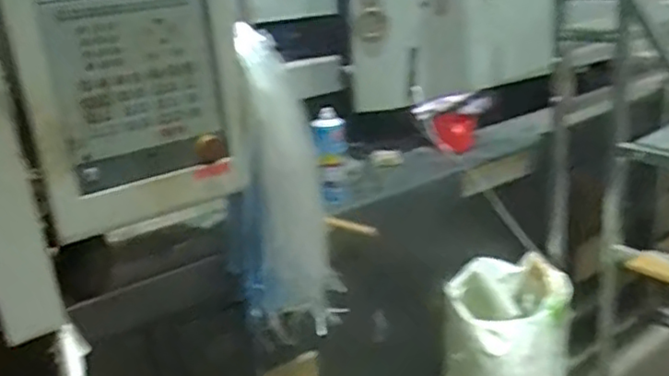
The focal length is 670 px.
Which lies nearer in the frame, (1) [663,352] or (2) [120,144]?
(2) [120,144]

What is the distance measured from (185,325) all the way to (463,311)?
620 mm

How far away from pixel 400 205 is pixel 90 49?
0.813 meters

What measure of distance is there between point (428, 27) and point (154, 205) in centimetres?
79.8

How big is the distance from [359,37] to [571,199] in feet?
2.314

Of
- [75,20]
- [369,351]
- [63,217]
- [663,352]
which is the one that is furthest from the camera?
[663,352]

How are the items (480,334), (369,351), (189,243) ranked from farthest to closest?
(369,351) → (480,334) → (189,243)

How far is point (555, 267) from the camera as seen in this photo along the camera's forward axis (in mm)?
1728

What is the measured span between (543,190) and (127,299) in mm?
1047

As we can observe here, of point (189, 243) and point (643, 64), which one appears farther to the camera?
point (643, 64)

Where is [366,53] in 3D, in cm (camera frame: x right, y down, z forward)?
(7.2, -30.3, 150.6)

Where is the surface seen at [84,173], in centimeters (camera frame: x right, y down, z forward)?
(-36.5, -2.1, 97.3)

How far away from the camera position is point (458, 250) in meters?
1.642

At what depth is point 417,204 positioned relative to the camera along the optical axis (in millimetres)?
1543

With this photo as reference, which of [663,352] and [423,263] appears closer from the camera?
[423,263]

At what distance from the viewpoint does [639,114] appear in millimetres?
1920

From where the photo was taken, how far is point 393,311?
5.406 ft

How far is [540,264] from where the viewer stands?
171.0cm

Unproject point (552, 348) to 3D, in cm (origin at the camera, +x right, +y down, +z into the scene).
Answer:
(49.7, 36.7, 152.2)

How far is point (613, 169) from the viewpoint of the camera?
1.552 meters

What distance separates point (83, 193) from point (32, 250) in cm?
10.9

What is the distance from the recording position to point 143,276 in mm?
1212

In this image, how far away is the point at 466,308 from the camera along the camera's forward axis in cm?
150.5
